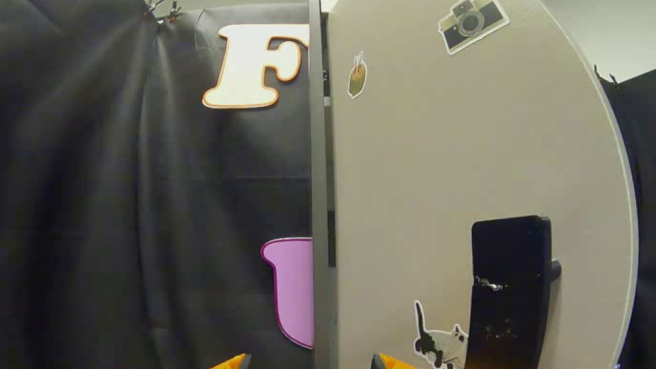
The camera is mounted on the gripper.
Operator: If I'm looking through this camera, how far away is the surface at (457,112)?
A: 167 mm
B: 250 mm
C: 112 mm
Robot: A
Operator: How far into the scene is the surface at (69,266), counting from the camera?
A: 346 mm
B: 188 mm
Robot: A
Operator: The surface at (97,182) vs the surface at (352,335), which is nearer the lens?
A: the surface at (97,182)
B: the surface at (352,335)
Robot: B
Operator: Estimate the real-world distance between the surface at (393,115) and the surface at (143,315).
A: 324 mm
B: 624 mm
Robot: B
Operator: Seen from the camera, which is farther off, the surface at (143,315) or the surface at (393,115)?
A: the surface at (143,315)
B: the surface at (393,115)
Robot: A
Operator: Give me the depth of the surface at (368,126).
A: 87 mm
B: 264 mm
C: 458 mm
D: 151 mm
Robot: B
